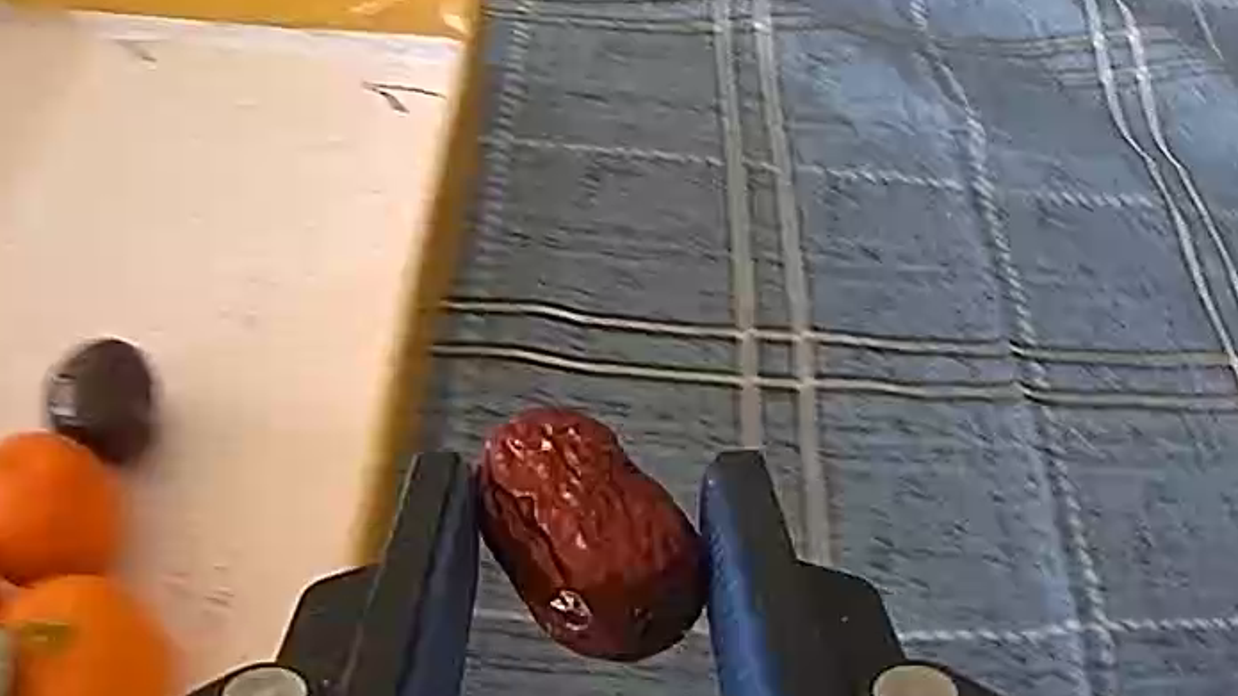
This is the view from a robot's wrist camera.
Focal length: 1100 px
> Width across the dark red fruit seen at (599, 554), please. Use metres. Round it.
Around 0.02 m.
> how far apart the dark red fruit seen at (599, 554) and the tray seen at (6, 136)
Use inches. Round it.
Around 11 in.
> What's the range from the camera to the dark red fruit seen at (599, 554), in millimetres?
Around 109 mm.
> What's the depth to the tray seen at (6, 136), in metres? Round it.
Around 0.31 m.
